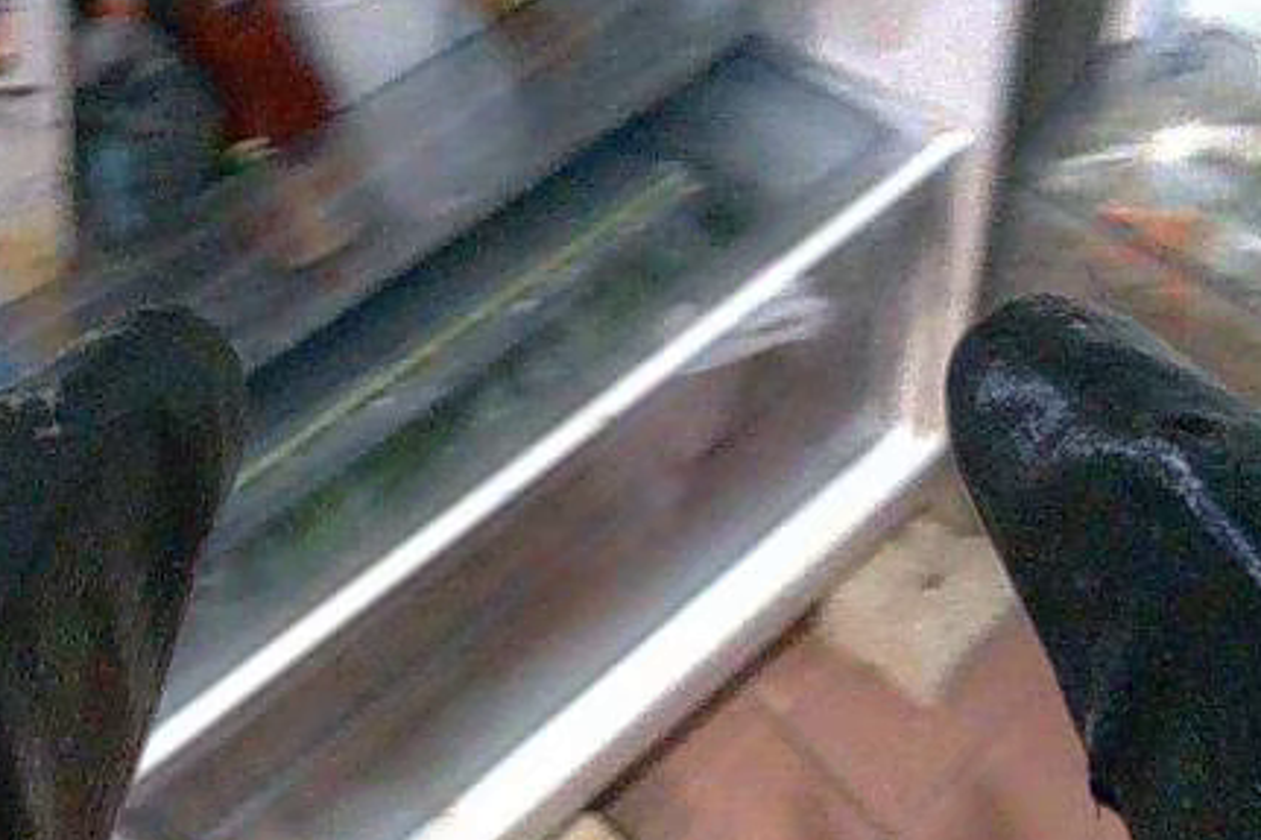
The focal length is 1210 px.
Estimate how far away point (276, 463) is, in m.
0.533
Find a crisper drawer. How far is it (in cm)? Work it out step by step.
Location: (396, 624)
Opposite edges: (140, 825), (917, 135)
Apparent size = √((917 - 140)² + (825 - 135)²) = 1039 px
Real size ≈ 47.4 cm
Distance from the camera = focal length × real size / apparent size = 1210 × 47.4 / 1039 = 55.2 cm
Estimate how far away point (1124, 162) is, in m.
0.419
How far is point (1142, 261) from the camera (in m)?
0.398
